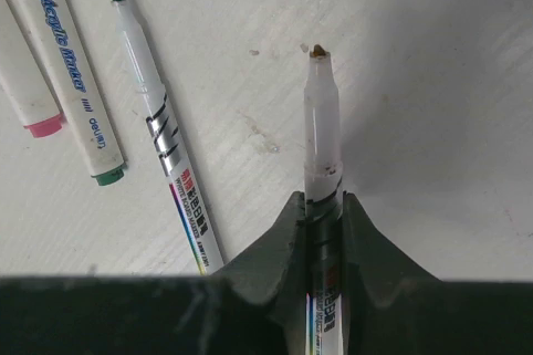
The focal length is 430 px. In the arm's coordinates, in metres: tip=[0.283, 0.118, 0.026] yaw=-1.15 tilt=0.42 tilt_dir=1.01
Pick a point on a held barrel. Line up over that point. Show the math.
Held barrel: pixel (323, 180)
Going straight down, the gripper lands at: (331, 187)
Gap right in the picture ≈ 0.006 m
Gap up in the picture ≈ 0.027 m
Picture right, in the arm's axes = (cos(yaw), sin(yaw)) = (cos(-1.15), sin(-1.15)) = (0.408, -0.913)
Picture up, in the arm's axes = (-sin(yaw), cos(yaw)) = (0.913, 0.408)
Move = gap right × picture right + gap up × picture up = 0.006 × (0.408, -0.913) + 0.027 × (0.913, 0.408) = (0.027, 0.006) m
Goal = tip + move = (0.283, 0.118) + (0.027, 0.006) = (0.310, 0.124) m
Distance to move = √(0.027² + 0.006²) = 0.028 m
Lined up to begin with (within 0.02 m)? 0.028 ≥ 0.02, so no
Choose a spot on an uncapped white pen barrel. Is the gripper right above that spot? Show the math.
Uncapped white pen barrel: pixel (324, 119)
Going straight down, the gripper lands at: (331, 187)
Gap right in the picture ≈ 0.005 m
Gap up in the picture ≈ 0.043 m
Picture right, in the arm's axes = (cos(yaw), sin(yaw)) = (cos(-1.15), sin(-1.15)) = (0.408, -0.913)
Picture up, in the arm's axes = (-sin(yaw), cos(yaw)) = (0.913, 0.408)
Move = gap right × picture right + gap up × picture up = 0.005 × (0.408, -0.913) + 0.043 × (0.913, 0.408) = (0.041, 0.013) m
Goal = tip + move = (0.283, 0.118) + (0.041, 0.013) = (0.324, 0.131) m
Distance to move = √(0.041² + 0.013²) = 0.043 m
Lined up (within 0.02 m)? 0.043 ≥ 0.02, so no
